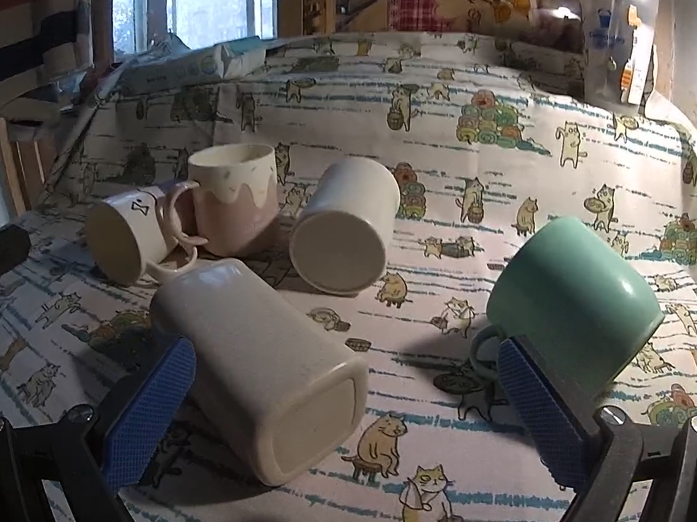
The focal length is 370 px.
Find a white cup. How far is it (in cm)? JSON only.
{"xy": [342, 234], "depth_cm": 25.7}
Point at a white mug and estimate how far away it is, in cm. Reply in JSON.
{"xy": [134, 228], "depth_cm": 25.7}
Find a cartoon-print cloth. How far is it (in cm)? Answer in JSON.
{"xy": [437, 501], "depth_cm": 13.2}
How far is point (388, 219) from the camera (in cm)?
28.5
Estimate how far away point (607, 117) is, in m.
0.32
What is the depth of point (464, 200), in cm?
39.6
